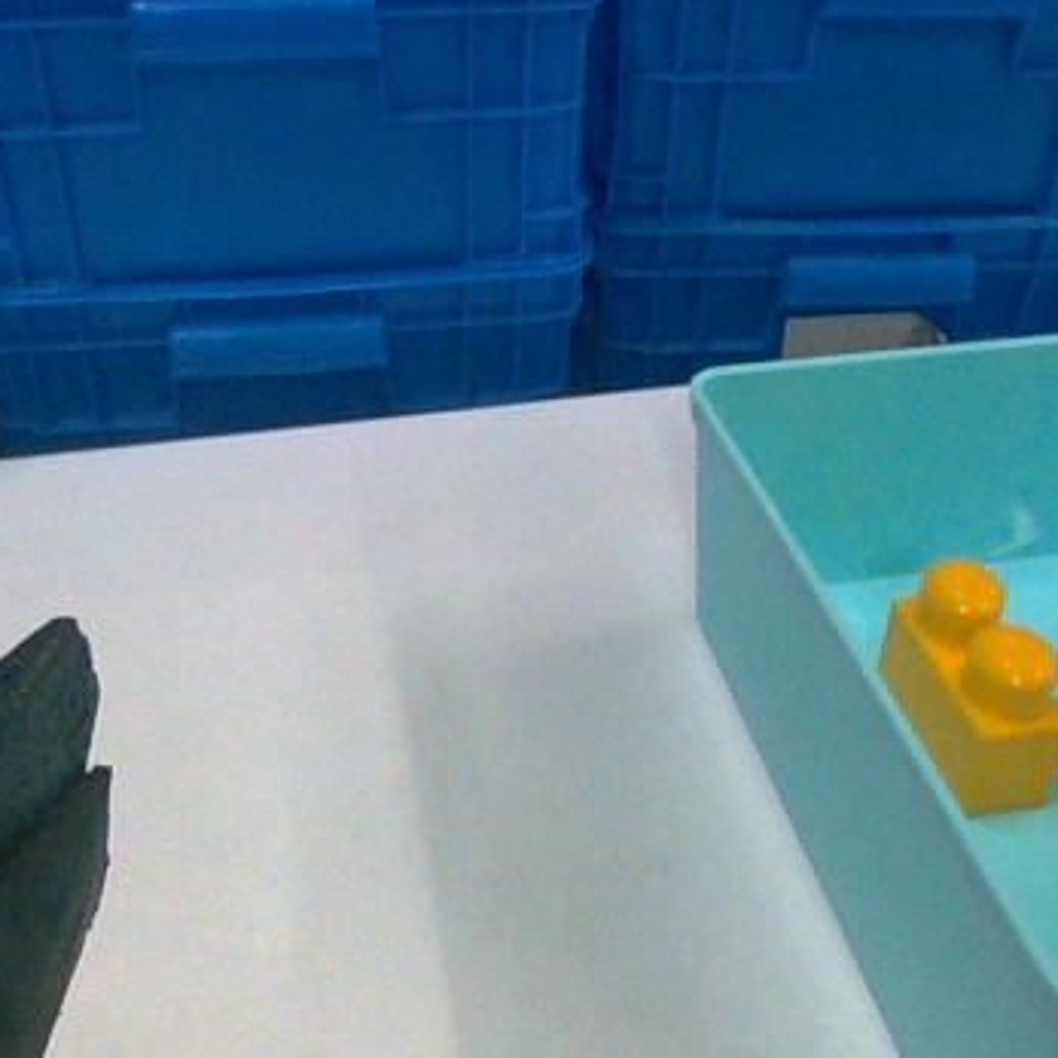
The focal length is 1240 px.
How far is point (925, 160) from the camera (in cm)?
65.5
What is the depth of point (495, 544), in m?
0.50
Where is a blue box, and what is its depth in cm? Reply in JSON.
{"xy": [321, 99], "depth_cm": 55.2}
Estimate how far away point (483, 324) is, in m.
0.62
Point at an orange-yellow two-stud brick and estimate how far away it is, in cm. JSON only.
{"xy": [971, 678], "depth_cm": 36.5}
